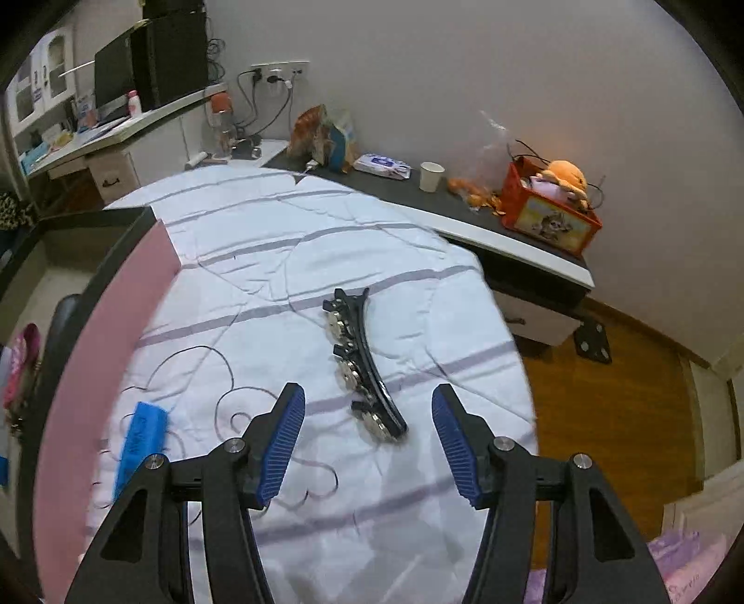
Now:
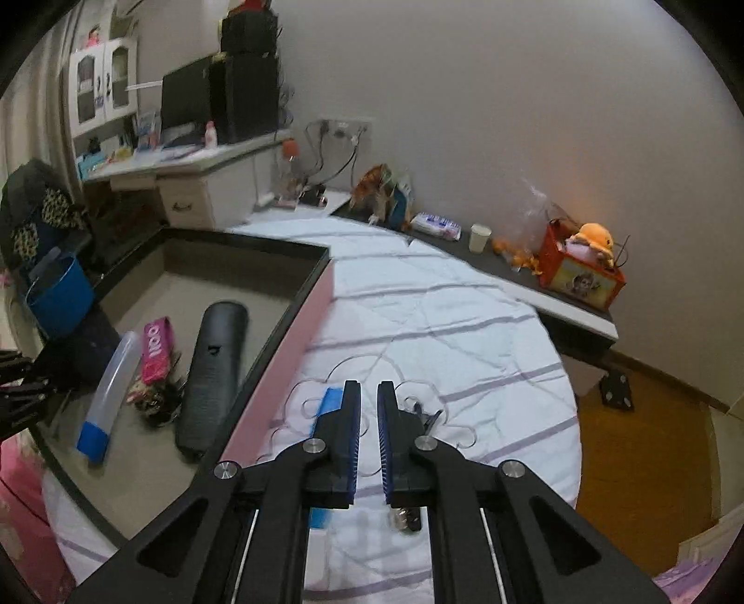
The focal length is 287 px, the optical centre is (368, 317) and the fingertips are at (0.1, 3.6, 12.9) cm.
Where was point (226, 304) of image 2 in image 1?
[70, 299]
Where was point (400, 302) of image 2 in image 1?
[258, 262]
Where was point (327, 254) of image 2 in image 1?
[147, 216]
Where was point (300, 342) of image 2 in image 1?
[128, 335]
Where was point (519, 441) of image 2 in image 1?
[418, 488]
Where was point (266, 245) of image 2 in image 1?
[107, 218]
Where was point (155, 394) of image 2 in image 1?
[13, 417]
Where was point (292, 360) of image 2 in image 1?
[114, 361]
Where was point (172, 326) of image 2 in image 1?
[39, 333]
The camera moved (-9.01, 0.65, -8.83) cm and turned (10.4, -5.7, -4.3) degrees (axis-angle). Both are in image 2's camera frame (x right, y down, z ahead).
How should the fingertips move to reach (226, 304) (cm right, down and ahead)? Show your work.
In image 1: (70, 299)
Lens distortion: too large to triangulate
Estimated depth ≈ 24.5 cm
Right of the camera ≈ -13.3 cm
Down from the camera ≈ -1.2 cm
From the fingertips = (right, down, depth) - fingertips = (-13.3, -1.2, 24.5) - (0.1, 3.6, 12.9) = (-13.4, -4.8, 11.6) cm
Between the fingers? no
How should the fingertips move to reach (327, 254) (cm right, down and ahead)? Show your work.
In image 1: (147, 216)
Lens distortion: too large to triangulate
Estimated depth ≈ 25.1 cm
Right of the camera ≈ -3.7 cm
Down from the camera ≈ -5.7 cm
From the fingertips = (right, down, depth) - fingertips = (-3.7, -5.7, 25.1) - (0.1, 3.6, 12.9) = (-3.8, -9.3, 12.2) cm
Between the fingers? no
